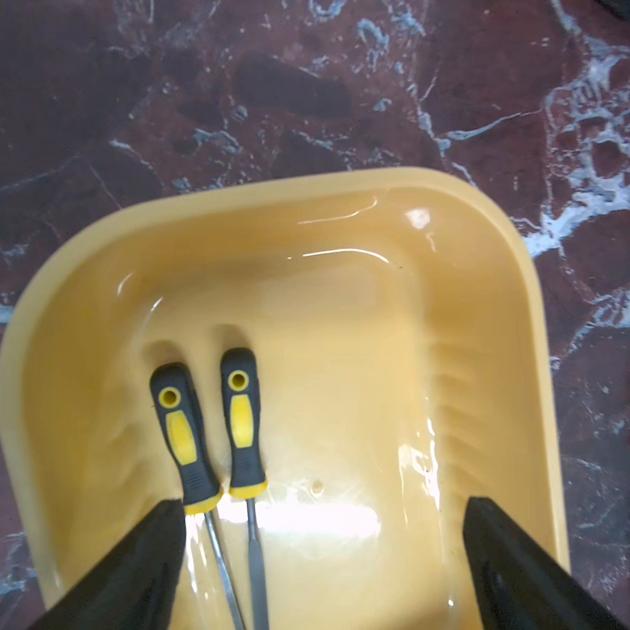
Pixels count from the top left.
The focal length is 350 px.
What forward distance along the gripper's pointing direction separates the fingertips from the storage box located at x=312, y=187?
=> 0.044 metres ahead.
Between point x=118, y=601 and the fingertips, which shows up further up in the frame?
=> In the frame, the fingertips appear further up.
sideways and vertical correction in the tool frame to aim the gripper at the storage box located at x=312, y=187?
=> Move 0.003 metres to the left and 0.072 metres up.
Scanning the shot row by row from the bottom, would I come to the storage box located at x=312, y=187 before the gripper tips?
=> No.
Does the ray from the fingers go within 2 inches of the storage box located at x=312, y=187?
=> No.
